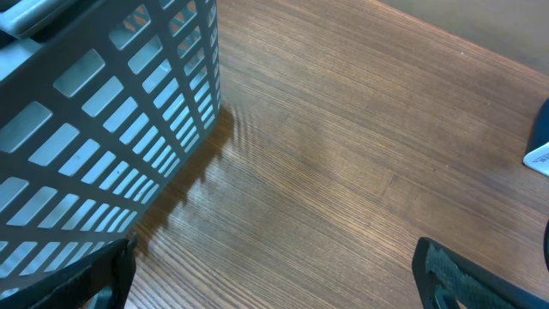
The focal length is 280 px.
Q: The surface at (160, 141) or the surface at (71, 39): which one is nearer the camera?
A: the surface at (71, 39)
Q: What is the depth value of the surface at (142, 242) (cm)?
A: 33.4 cm
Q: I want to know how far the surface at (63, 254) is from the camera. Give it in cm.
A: 21.6 cm
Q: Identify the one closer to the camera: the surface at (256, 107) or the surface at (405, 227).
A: the surface at (405, 227)
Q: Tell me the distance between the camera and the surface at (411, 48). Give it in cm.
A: 45.3 cm
